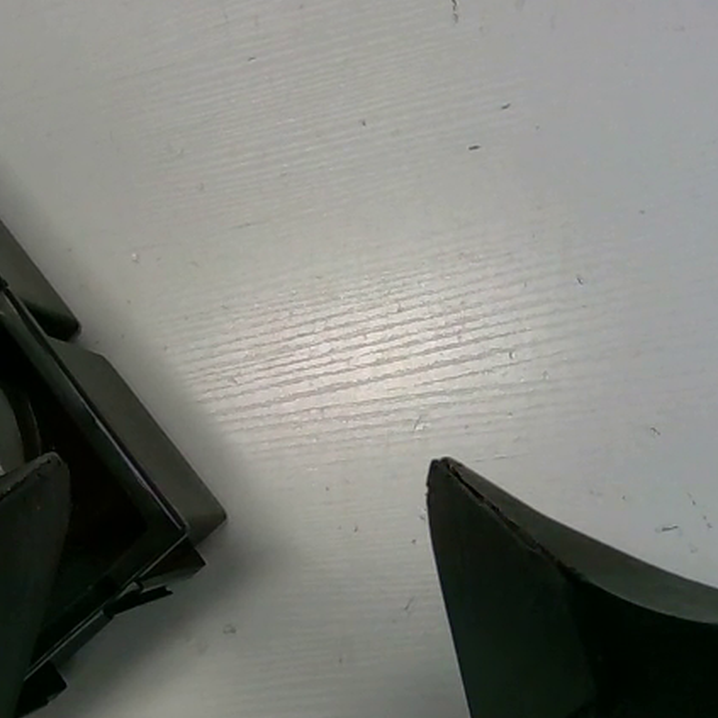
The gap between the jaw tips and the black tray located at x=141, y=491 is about 8.7 centimeters.
